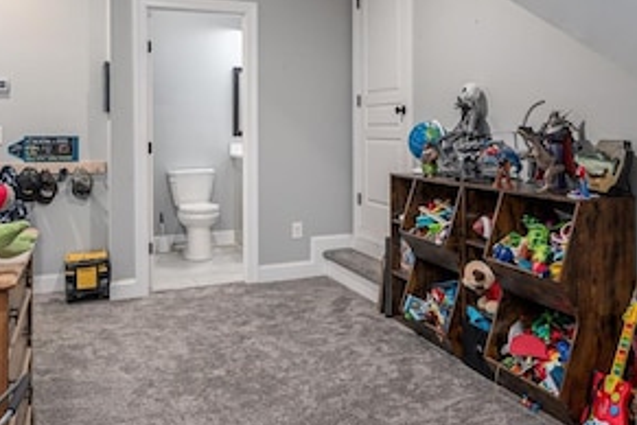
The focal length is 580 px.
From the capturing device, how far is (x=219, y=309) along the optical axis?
4086mm

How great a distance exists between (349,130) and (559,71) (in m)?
2.35

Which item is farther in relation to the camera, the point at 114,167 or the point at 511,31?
the point at 114,167

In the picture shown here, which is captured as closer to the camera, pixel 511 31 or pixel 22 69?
pixel 511 31

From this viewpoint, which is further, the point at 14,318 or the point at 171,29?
the point at 171,29

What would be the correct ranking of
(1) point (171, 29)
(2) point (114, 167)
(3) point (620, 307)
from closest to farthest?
1. (3) point (620, 307)
2. (2) point (114, 167)
3. (1) point (171, 29)

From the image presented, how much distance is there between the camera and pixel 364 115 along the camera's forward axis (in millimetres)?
4701

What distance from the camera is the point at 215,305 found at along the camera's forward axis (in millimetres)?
4188

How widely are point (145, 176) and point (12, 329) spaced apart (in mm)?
2674

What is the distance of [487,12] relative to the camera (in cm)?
320

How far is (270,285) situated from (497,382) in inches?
87.8

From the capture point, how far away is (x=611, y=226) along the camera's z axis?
91.8 inches

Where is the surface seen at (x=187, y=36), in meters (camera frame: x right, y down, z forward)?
(-1.33, -1.84, 5.93)

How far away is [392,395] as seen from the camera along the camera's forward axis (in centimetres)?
272

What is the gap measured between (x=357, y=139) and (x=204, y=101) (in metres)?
2.06

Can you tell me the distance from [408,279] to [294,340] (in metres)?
0.75

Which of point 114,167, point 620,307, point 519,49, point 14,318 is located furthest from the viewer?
point 114,167

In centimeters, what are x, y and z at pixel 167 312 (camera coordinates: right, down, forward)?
(-97, 62, 408)

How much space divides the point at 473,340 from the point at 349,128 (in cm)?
241

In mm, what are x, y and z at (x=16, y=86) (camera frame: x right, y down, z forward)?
(-2192, -953, 4391)

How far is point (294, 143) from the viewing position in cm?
475

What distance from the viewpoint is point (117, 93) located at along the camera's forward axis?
429 centimetres

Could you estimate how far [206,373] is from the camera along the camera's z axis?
10.0 ft
